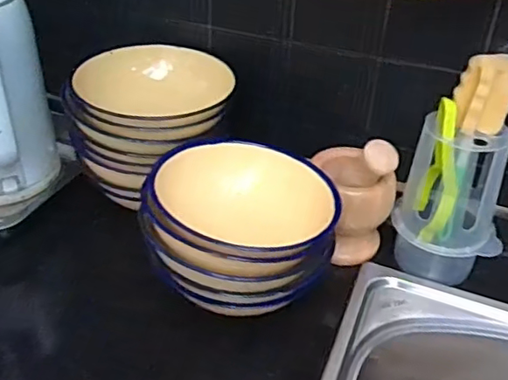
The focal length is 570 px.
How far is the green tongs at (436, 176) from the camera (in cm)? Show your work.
Opposite edges: (455, 102), (424, 241)
Physical span ~ 15.3 cm
Span in pixels = sqrt((455 - 424)**2 + (241 - 102)**2) = 142 px
Depth = focal length * physical span / span in pixels = 570 * 15.3 / 142 = 61.4 cm
